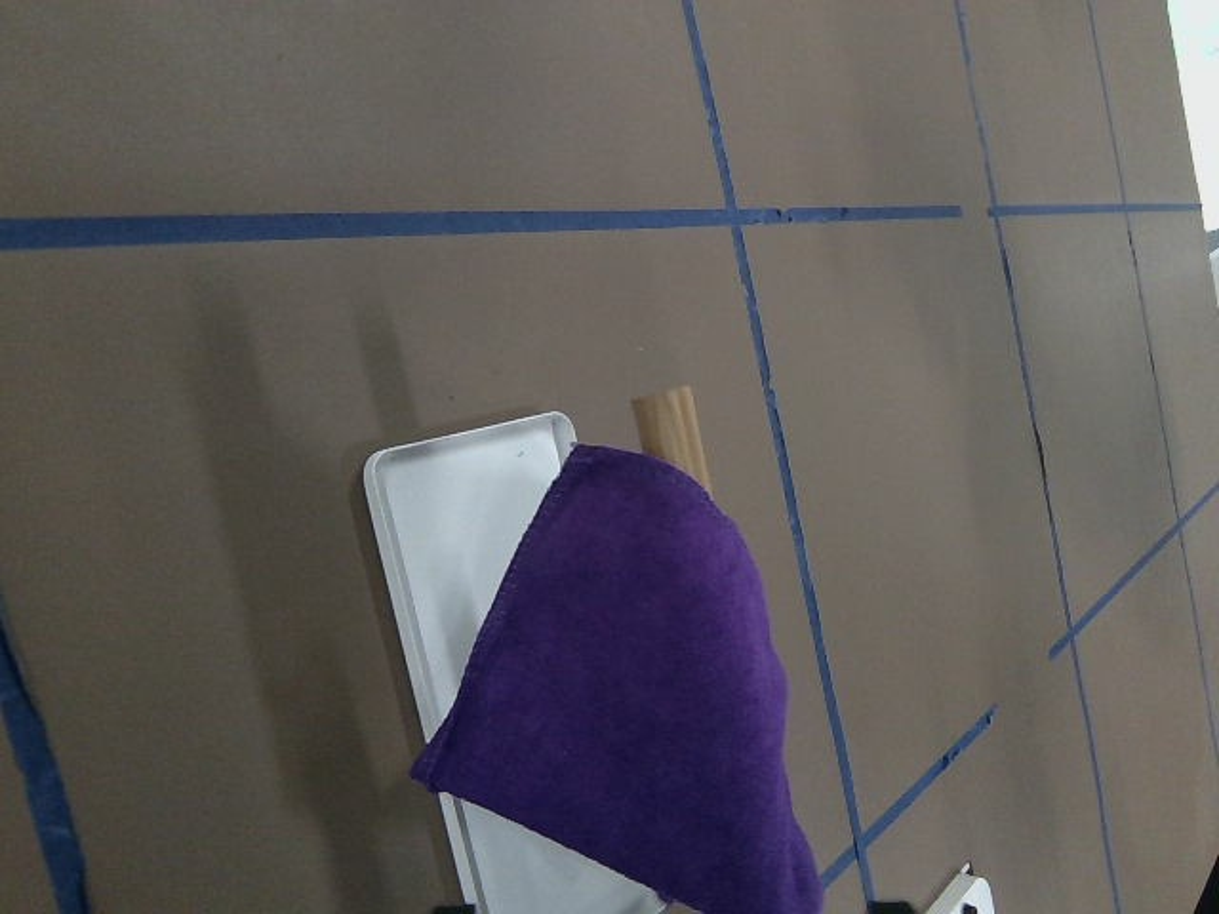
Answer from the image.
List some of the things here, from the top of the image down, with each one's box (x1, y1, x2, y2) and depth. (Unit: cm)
- wooden block: [632, 385, 710, 491]; 27.5 cm
- white tray: [364, 413, 665, 914]; 37.1 cm
- purple cloth: [411, 446, 821, 914]; 29.1 cm

